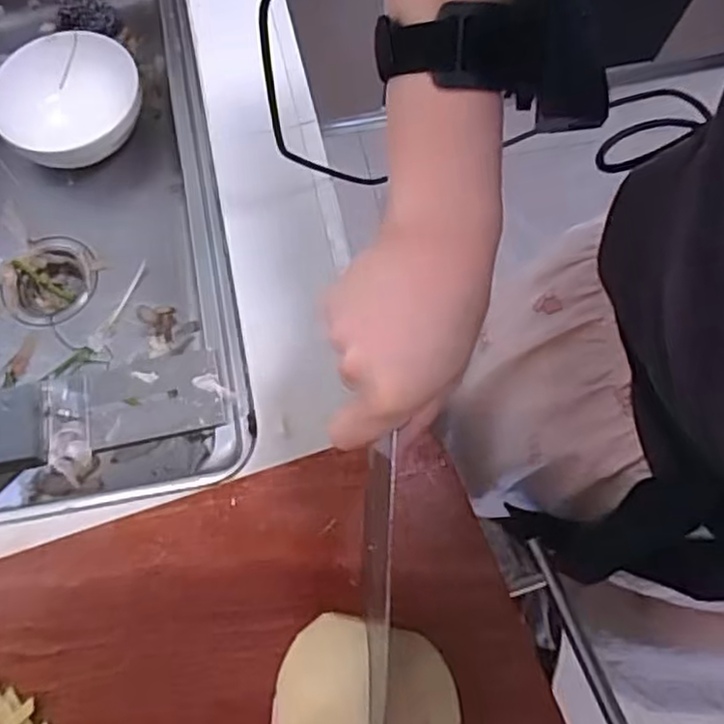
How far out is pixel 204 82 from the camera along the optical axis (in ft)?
1.806

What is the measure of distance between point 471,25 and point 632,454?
238mm

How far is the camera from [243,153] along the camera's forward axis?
0.526 meters

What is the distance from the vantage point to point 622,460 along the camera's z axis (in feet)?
1.308

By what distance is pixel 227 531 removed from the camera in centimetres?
40.9

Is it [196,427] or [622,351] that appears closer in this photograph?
[622,351]

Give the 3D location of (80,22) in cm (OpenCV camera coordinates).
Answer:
(-37.8, -45.5, 79.8)

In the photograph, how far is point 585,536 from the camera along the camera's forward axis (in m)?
0.502

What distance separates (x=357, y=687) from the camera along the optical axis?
1.063 ft

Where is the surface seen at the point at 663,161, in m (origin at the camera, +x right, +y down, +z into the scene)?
(0.154, -0.109, 0.368)

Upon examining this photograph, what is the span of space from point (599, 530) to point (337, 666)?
212mm

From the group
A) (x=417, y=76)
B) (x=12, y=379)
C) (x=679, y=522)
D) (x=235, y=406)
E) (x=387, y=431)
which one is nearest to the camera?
(x=417, y=76)

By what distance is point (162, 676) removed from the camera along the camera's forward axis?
0.386m

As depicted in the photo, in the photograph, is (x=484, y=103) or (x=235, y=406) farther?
(x=235, y=406)

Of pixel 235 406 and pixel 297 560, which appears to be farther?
pixel 235 406

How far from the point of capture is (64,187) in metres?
0.778

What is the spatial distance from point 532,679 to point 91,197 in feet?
2.215

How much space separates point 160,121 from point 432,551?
0.625 meters

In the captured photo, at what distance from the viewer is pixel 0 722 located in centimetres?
36.9

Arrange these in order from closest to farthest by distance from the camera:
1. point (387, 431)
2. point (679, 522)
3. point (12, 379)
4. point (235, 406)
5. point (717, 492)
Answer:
point (387, 431)
point (717, 492)
point (679, 522)
point (235, 406)
point (12, 379)

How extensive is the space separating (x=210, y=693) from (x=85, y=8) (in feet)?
2.681

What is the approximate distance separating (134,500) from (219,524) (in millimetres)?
70

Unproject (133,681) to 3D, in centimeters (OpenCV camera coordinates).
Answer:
(-12.6, 16.5, 38.3)
